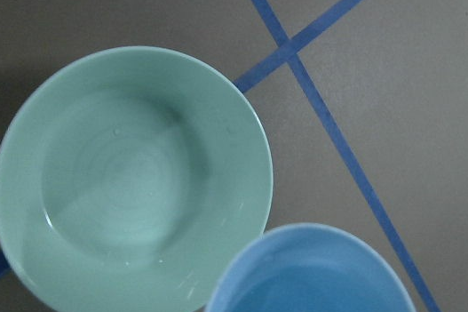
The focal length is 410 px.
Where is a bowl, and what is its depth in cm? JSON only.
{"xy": [132, 175], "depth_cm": 21.3}
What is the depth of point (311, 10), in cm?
27.8
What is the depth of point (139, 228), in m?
0.212
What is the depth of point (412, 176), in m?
0.327
